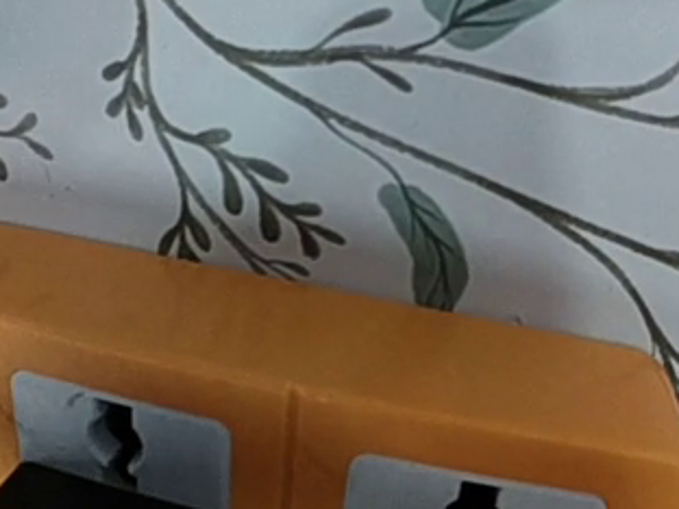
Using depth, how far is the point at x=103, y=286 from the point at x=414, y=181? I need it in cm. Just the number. 4.9
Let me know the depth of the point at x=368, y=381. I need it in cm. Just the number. 9.1
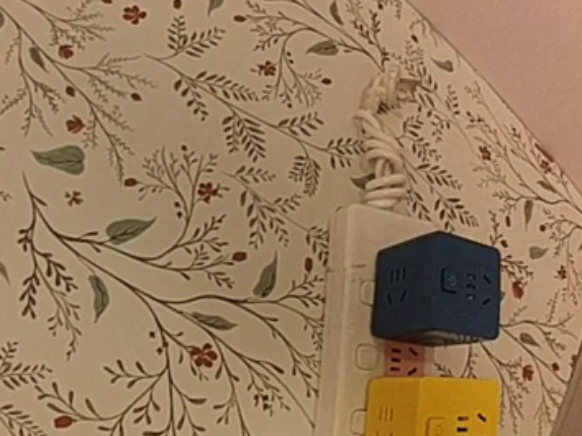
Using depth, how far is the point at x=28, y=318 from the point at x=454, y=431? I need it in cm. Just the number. 24.7
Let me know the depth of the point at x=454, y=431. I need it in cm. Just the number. 28.6
